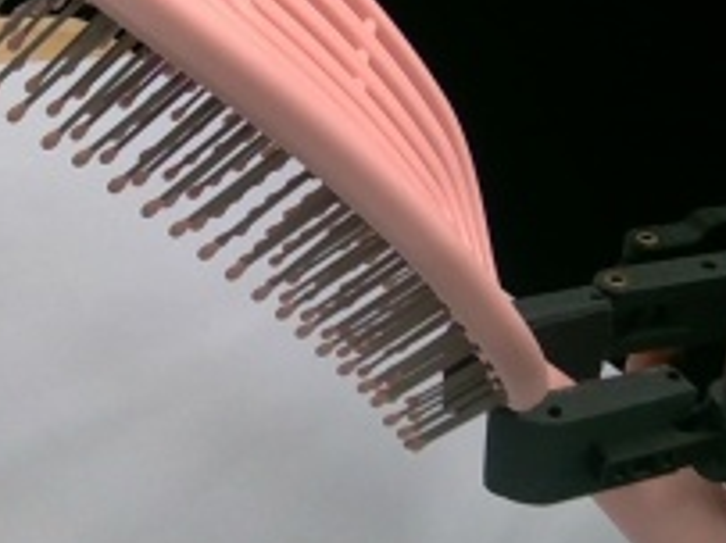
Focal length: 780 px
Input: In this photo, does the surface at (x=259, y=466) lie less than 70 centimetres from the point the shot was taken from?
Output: Yes.
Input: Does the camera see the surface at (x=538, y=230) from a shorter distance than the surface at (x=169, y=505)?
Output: No.
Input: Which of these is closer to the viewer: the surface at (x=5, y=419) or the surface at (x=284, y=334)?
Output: The surface at (x=5, y=419).
